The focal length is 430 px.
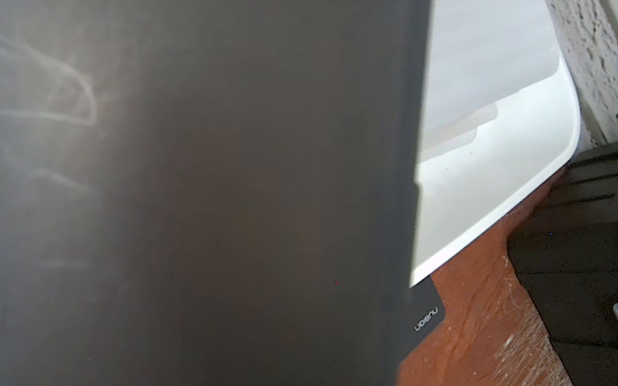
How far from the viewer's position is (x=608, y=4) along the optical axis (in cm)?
50.9

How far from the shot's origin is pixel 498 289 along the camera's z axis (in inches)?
17.94

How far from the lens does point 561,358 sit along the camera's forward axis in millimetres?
479

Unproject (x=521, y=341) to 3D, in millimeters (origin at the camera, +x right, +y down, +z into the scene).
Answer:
(182, 128, 464)

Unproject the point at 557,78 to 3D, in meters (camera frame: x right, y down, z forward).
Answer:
(0.181, -0.081, 0.418)

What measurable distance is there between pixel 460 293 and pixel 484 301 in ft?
0.103

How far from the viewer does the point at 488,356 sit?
1.418 feet

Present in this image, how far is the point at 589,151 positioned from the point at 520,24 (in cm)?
25.5

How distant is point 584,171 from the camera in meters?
0.524

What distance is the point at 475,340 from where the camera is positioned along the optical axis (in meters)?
0.425

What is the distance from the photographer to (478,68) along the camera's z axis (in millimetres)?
318

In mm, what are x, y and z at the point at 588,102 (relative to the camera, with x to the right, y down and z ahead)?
(267, -83, 555)

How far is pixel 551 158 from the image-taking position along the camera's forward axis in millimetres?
395

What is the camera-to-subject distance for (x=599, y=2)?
20.21 inches
